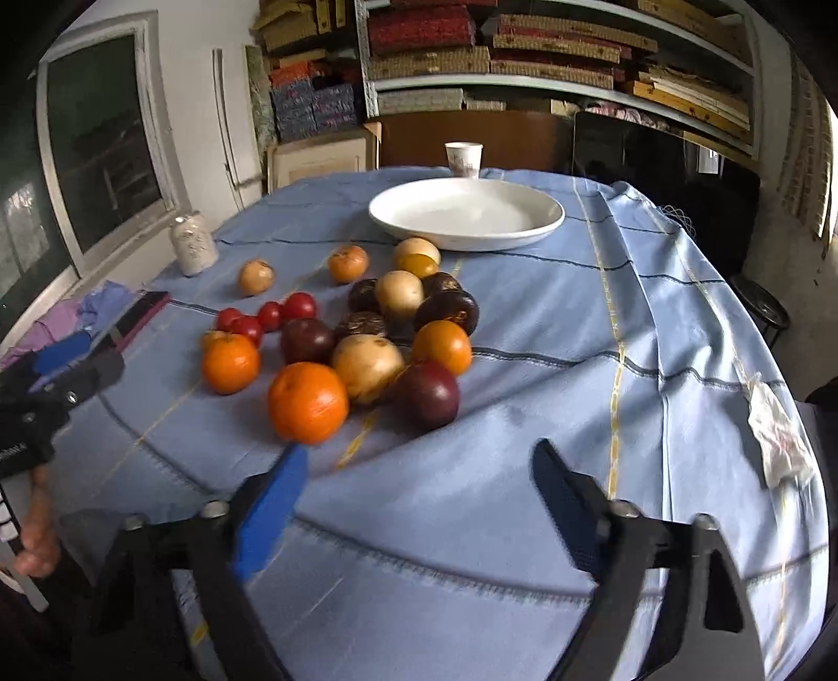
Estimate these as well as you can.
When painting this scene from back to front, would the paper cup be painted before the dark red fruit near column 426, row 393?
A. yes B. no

A

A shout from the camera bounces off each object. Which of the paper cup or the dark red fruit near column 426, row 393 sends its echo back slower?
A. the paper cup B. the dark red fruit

A

